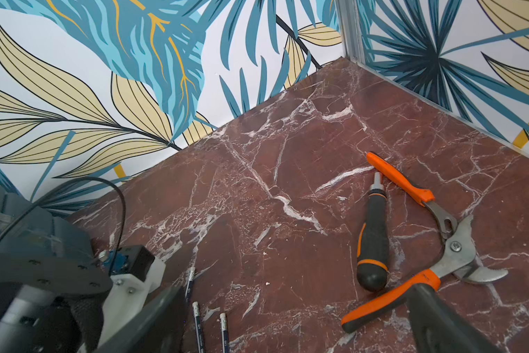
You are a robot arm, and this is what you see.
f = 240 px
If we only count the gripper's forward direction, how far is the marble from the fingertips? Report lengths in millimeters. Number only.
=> 267
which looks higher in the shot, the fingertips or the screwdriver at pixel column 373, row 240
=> the screwdriver at pixel column 373, row 240
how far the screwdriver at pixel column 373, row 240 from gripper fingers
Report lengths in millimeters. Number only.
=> 199
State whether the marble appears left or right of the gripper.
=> left
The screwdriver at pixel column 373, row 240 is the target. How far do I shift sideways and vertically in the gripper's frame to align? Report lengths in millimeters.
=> right by 89; down by 106
